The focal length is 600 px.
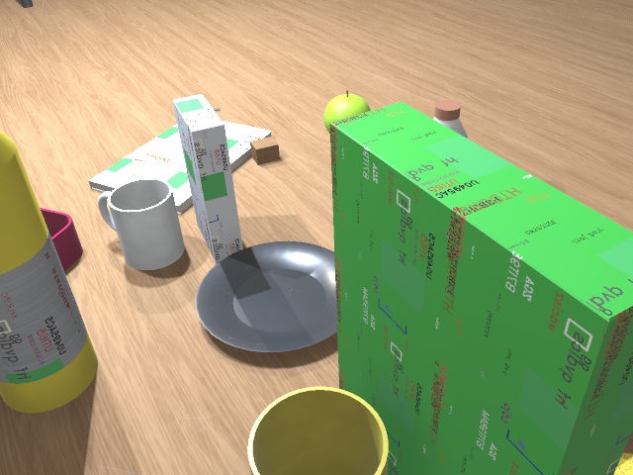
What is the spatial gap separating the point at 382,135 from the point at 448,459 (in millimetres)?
199

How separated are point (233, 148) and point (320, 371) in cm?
44.7

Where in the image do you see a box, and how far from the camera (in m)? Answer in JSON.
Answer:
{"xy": [209, 174], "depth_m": 0.630}

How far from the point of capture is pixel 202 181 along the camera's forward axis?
0.631 m

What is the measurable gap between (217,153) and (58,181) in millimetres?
371

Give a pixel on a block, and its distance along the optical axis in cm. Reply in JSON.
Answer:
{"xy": [264, 150], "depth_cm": 87.4}

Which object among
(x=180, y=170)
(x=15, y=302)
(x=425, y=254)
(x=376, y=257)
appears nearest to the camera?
(x=425, y=254)

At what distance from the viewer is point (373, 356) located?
0.412 m

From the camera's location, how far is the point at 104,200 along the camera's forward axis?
705 mm

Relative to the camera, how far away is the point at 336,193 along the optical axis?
37.8 centimetres

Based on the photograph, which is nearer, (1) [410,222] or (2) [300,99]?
(1) [410,222]

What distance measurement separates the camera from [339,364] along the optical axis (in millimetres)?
477

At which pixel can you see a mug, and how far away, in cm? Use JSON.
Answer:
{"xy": [144, 228], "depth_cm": 65.9}

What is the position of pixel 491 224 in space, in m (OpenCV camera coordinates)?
(0.077, -0.006, 0.264)

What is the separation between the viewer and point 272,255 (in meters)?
0.687

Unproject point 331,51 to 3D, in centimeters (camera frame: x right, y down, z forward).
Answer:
(3.2, -39.3, 126.4)

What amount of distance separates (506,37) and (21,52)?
1.084m

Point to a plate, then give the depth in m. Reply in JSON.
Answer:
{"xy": [271, 297], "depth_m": 0.640}

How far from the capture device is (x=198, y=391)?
54.7 cm

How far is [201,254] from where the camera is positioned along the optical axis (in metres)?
0.713

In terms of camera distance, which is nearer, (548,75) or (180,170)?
(180,170)
